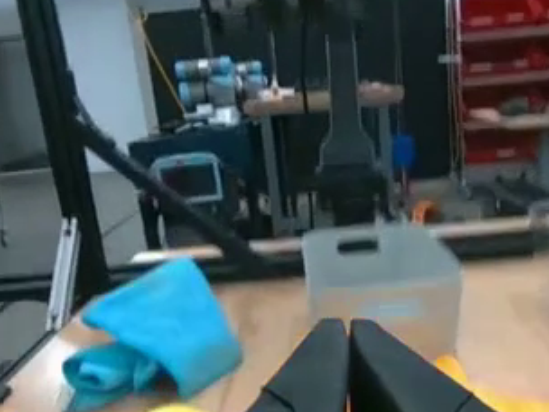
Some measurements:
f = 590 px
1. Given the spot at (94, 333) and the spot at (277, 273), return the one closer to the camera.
the spot at (94, 333)
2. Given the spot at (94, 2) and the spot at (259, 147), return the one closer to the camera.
the spot at (259, 147)
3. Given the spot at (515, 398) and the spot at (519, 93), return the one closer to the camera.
the spot at (515, 398)
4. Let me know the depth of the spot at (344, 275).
26.3 inches
